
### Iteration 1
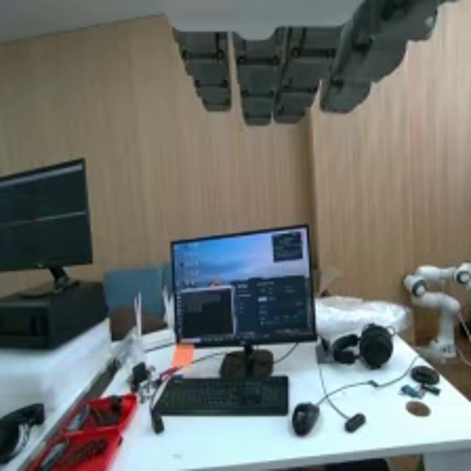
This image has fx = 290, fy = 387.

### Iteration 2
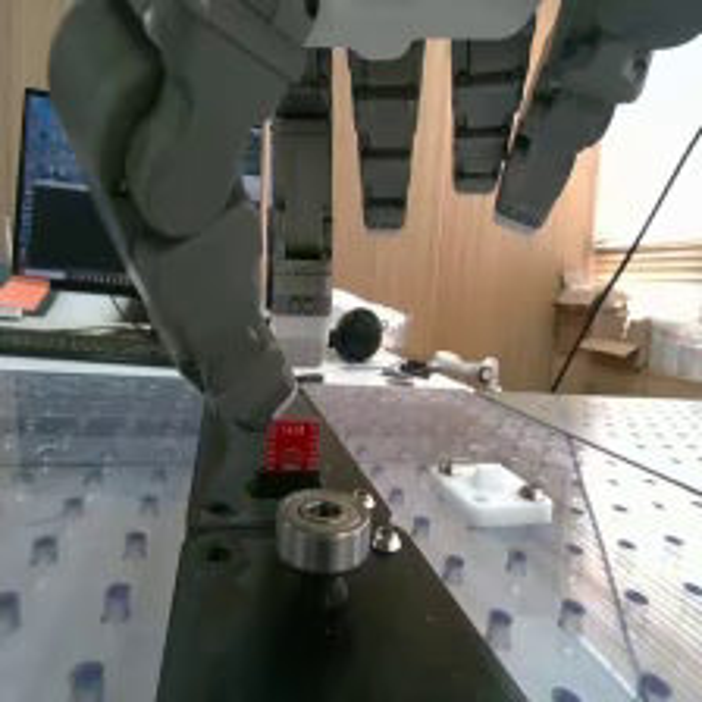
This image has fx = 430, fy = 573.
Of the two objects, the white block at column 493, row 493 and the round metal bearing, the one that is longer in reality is the white block.
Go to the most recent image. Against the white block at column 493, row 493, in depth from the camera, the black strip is closer.
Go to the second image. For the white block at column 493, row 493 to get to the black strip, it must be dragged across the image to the left.
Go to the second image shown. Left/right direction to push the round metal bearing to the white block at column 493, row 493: right.
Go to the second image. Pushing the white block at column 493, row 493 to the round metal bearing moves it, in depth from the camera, closer
